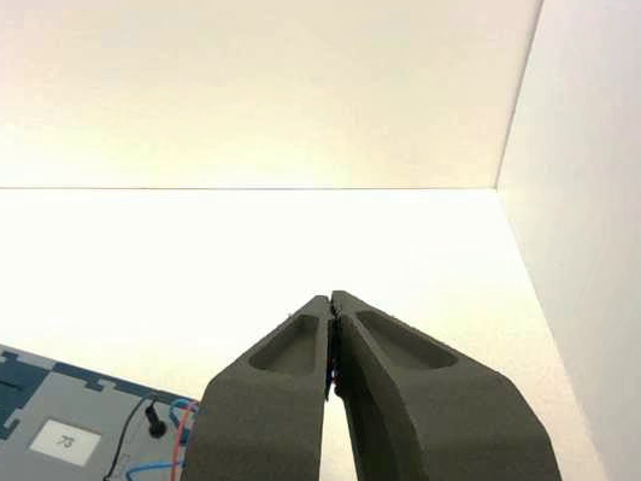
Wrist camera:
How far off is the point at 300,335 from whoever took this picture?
Approximately 4.2 inches.
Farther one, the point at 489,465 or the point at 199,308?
The point at 199,308.
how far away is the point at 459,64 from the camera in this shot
Approximately 25.0 inches.
